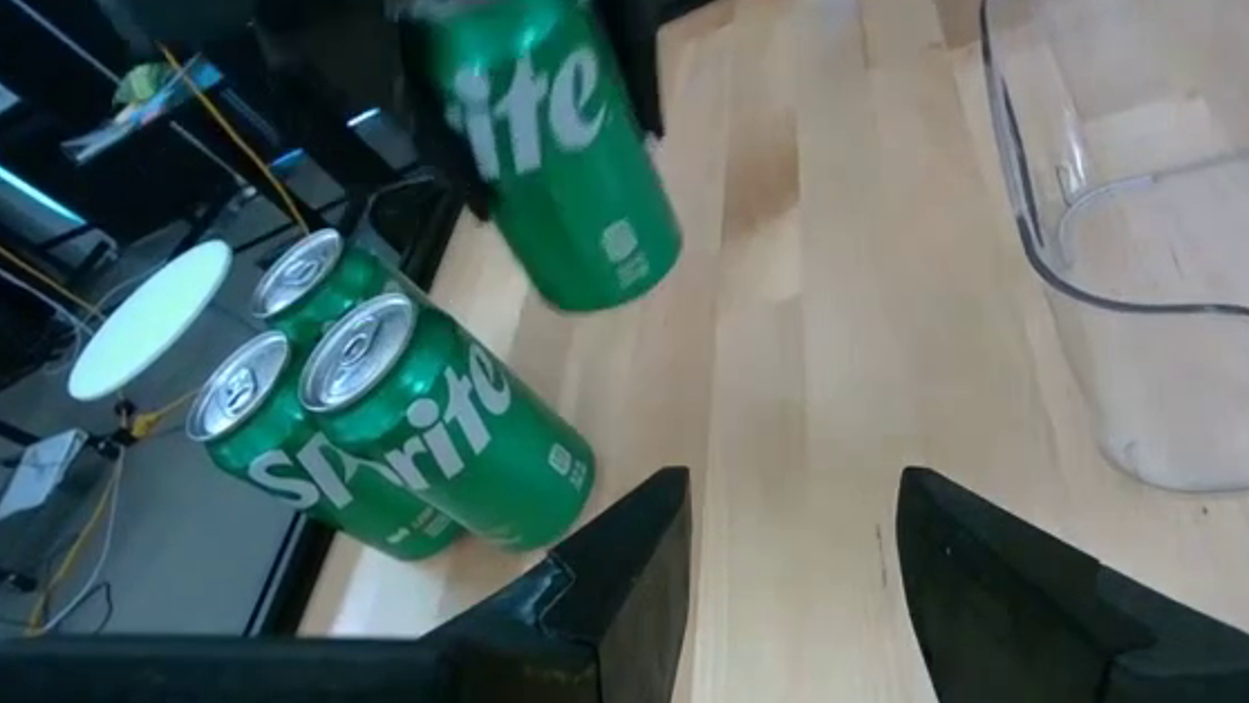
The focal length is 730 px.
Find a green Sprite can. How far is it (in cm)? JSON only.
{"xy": [247, 419], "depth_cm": 28.7}
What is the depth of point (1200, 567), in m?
0.213
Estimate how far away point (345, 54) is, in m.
0.197
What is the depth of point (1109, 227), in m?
0.296
